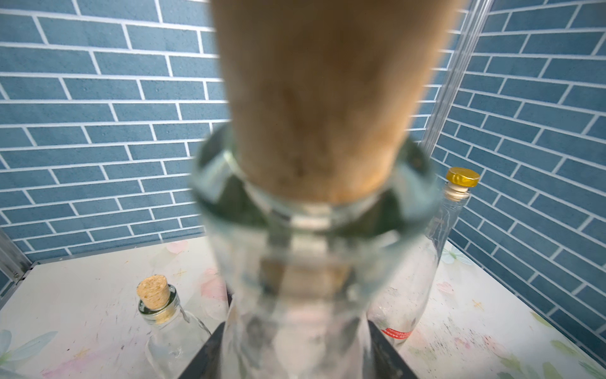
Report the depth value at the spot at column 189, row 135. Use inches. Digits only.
19.7

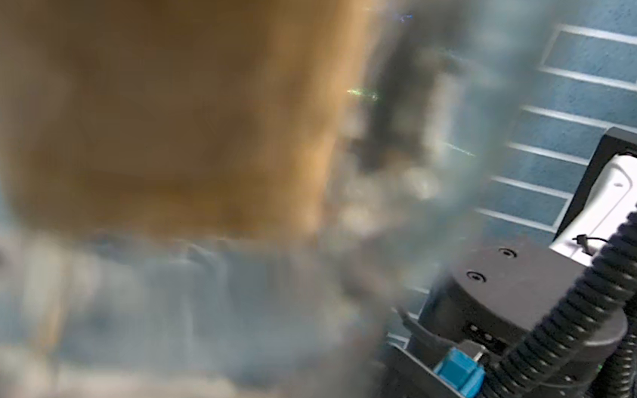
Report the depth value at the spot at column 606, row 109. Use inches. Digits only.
26.6

